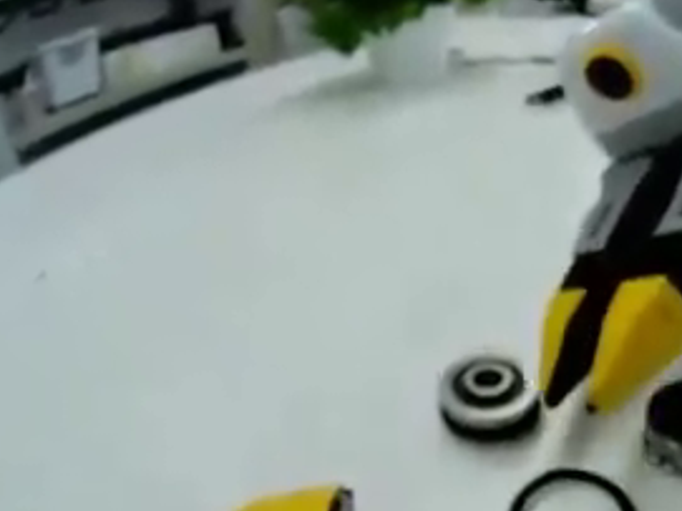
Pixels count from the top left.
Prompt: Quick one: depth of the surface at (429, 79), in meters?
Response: 0.835 meters

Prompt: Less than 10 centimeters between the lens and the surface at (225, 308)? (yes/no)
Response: no

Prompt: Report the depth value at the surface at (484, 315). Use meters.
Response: 0.277 meters

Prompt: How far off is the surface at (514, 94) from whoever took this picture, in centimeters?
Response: 70.3 centimeters

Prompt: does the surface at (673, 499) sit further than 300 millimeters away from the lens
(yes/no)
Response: no

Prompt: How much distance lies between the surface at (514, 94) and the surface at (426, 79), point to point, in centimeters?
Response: 17.6 centimeters

